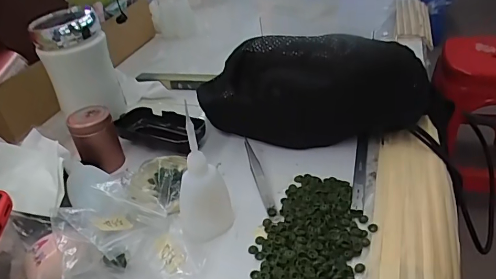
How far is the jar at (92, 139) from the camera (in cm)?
44.6
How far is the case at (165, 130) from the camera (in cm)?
49.1
